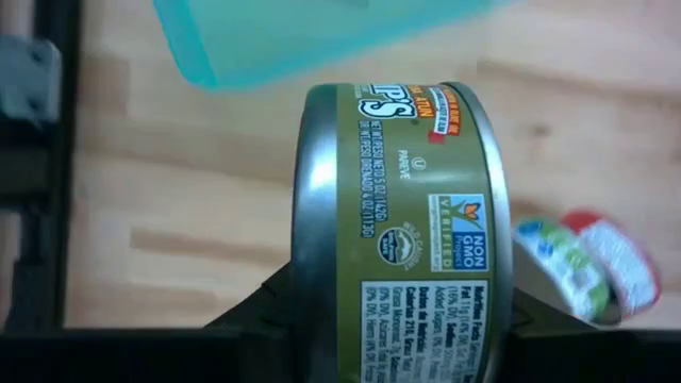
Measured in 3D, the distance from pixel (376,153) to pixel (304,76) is 22.4 cm.
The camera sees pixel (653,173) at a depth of 31.7 cm.
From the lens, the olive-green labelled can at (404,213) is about 5.7 cm away.
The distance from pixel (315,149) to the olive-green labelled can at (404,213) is 2.0 cm.
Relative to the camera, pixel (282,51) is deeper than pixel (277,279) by 18.3 cm.
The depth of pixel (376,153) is 6.1 cm.
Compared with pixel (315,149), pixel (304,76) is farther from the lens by 20.2 cm.
